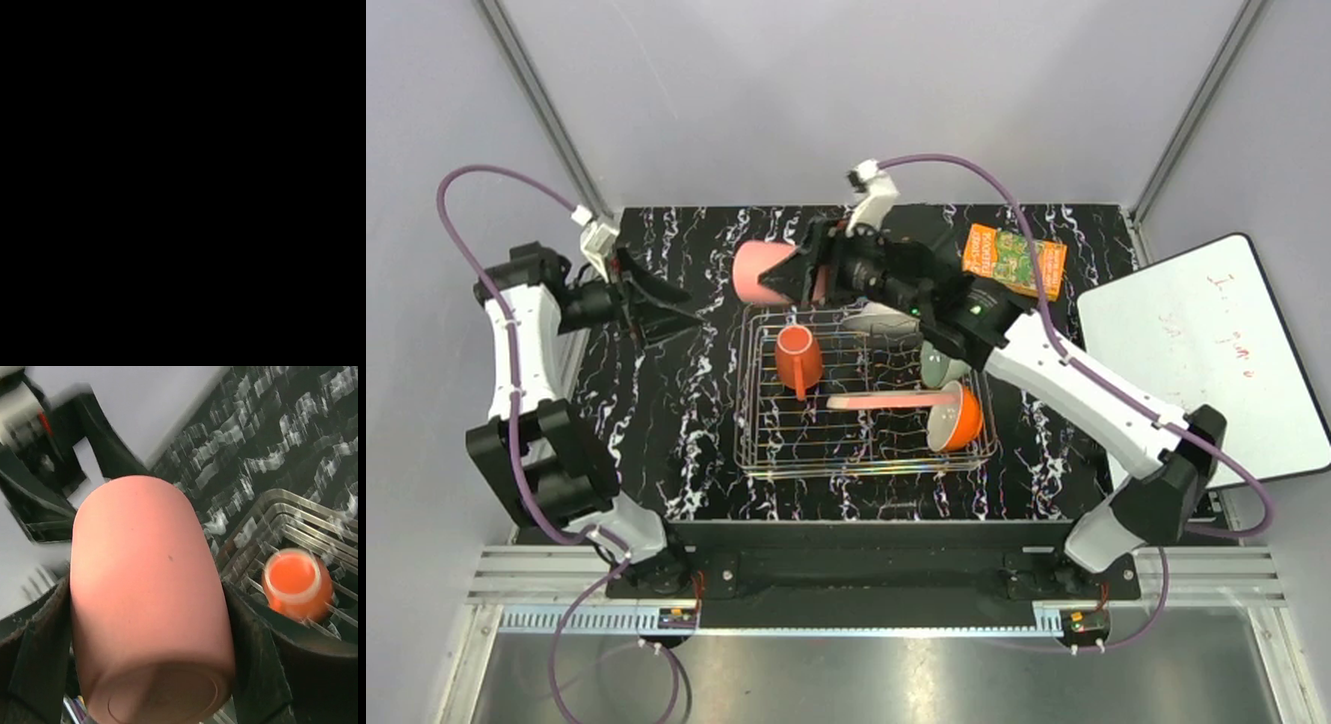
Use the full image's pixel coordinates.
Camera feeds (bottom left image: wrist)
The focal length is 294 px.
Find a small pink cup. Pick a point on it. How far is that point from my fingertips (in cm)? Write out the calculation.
Where the fingertips would meet: at (149, 586), depth ≈ 14.9 cm
Small pink cup: at (143, 583), depth ≈ 10.0 cm
Forward = object depth - fingertip depth = 10.0 - 14.9 = -4.9 cm
Right of the fingertips ≈ -0.1 cm
Down from the fingertips ≈ -0.8 cm
Straight-line distance = √(forward² + right² + down²) = √((-4.9)² + (-0.1)² + (-0.8)²) = 5.0 cm
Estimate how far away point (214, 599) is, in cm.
10.7
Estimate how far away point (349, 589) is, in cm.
40.3
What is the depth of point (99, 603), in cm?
10.0
